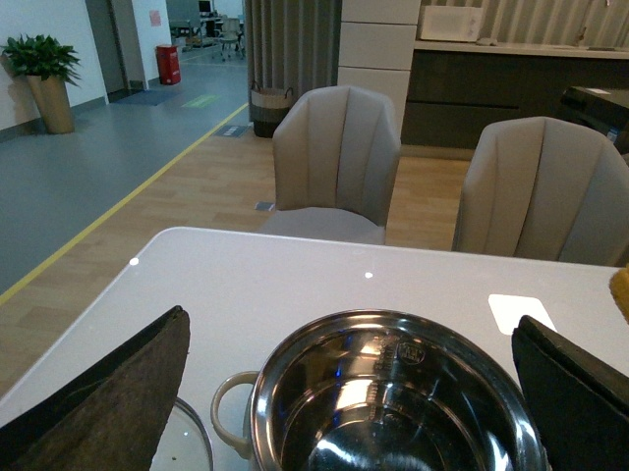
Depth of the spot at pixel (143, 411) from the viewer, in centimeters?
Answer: 7.9 centimeters.
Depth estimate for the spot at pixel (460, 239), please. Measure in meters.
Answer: 1.178 meters.
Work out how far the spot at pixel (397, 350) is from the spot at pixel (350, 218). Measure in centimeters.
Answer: 117.8 centimeters.
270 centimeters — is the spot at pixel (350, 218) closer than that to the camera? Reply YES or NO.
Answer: YES.
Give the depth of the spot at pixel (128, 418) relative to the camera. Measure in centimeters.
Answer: 7.3 centimeters.
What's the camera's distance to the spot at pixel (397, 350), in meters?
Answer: 0.416 meters.
